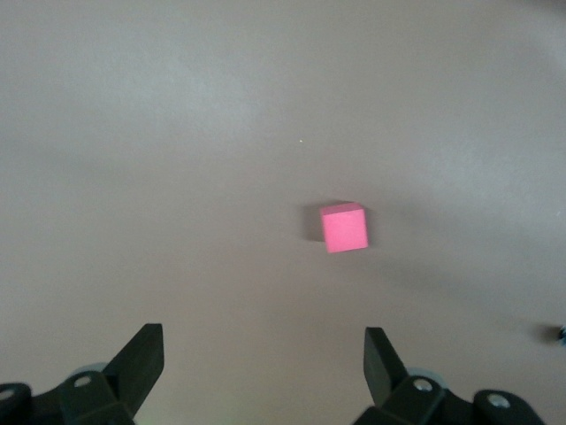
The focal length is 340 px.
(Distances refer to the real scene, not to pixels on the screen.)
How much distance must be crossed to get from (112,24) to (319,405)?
737 mm

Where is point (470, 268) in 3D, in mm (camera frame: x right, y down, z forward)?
(314, 89, 578)

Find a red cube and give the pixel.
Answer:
[345, 227]

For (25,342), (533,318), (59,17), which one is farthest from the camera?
(25,342)

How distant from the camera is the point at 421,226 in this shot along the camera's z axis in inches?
22.26

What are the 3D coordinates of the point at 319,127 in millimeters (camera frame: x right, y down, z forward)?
(53, -139, 538)

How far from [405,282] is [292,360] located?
9.75 inches

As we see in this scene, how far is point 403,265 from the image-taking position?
58.1 cm

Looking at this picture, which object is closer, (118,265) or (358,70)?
(358,70)

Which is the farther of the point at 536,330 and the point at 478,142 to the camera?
the point at 536,330

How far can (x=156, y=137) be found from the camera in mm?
550

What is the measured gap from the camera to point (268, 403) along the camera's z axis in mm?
645

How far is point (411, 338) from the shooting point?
0.61 m

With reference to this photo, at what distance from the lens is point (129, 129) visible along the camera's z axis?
1.801 feet

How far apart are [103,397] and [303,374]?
0.59m

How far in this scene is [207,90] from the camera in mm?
532

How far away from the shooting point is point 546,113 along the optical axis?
0.52m

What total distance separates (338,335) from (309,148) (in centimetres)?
33.2
